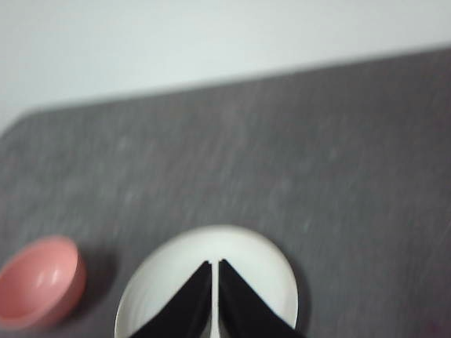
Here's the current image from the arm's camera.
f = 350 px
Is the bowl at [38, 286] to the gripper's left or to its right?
Left.

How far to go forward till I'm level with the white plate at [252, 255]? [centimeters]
25.5 centimeters.

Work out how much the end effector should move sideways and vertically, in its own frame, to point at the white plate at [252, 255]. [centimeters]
Right: 4.6 centimeters / down: 15.4 centimeters.

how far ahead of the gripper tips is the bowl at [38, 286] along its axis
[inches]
11.8 inches.

